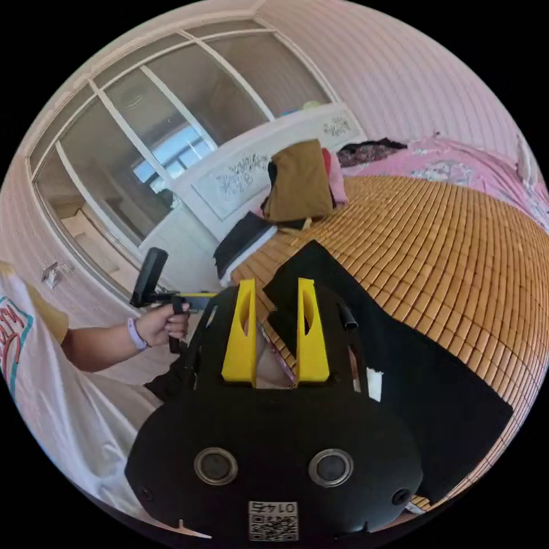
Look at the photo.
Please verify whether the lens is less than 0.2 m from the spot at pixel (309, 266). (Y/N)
N.
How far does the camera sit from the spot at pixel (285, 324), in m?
Roughly 0.369 m from the viewpoint.
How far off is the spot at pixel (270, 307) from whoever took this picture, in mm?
Depth: 431 mm.
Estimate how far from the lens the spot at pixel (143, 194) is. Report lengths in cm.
It's roughly 80.4 cm from the lens.
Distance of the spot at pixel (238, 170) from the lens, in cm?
91.0 cm or so.
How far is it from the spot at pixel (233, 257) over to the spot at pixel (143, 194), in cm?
Best guess: 90.3 cm.
